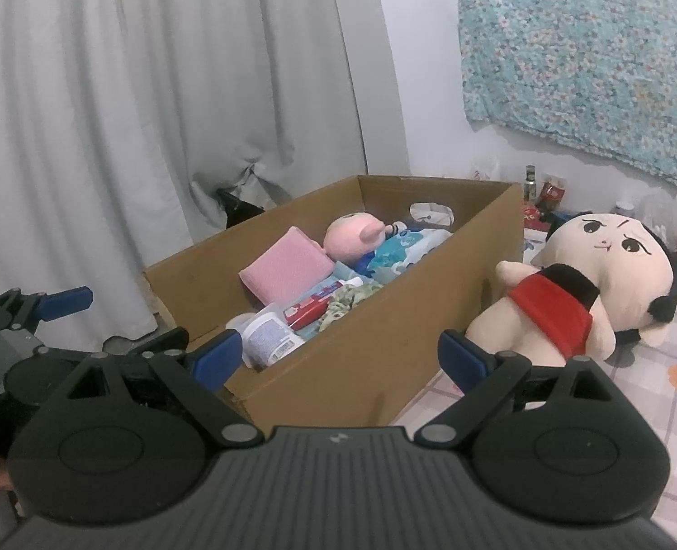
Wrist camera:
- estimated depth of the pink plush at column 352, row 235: 0.457 metres
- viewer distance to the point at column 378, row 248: 0.444 metres
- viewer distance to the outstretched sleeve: not in the image
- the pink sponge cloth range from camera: 0.452 metres
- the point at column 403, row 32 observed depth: 1.132 metres
